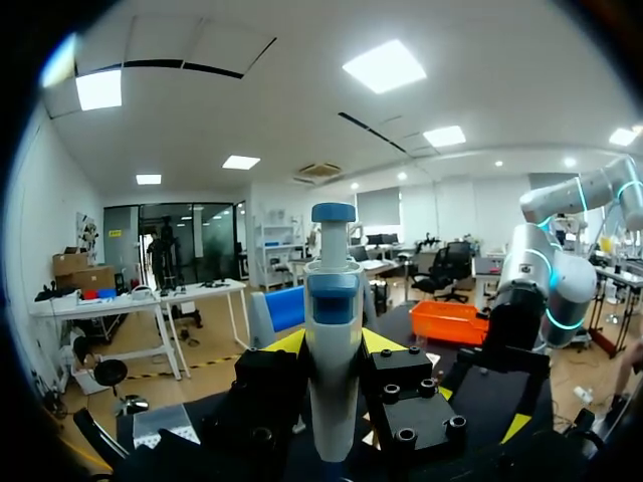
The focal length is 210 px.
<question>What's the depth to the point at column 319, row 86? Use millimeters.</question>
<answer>1685 millimeters.</answer>
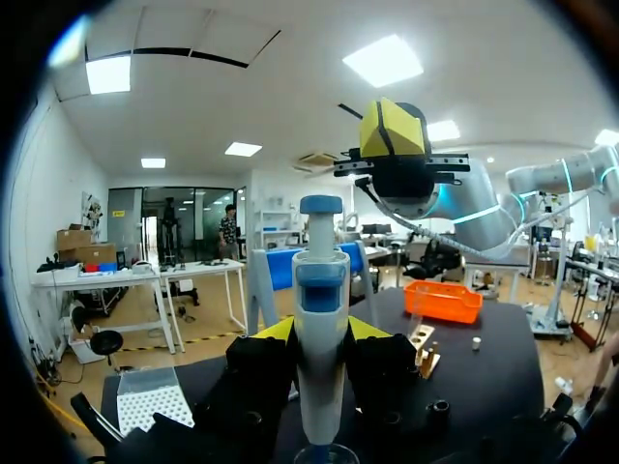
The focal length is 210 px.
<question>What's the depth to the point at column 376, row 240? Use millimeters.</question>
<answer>5573 millimeters.</answer>
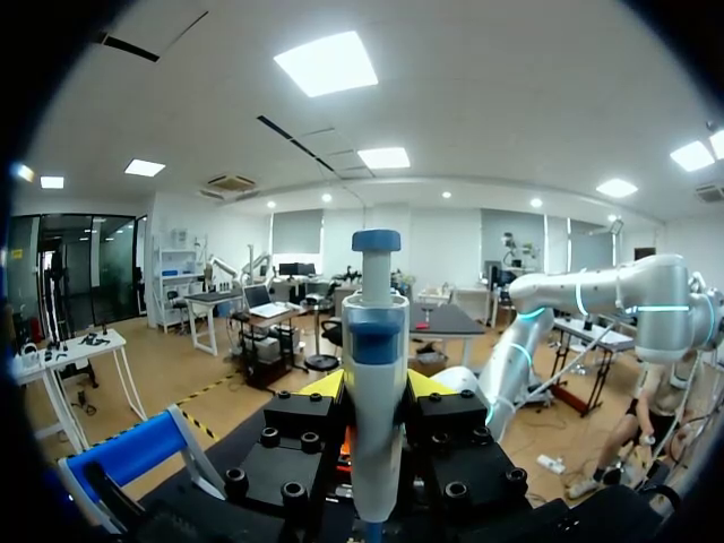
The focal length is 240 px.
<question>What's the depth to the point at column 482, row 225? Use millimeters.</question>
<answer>4855 millimeters.</answer>
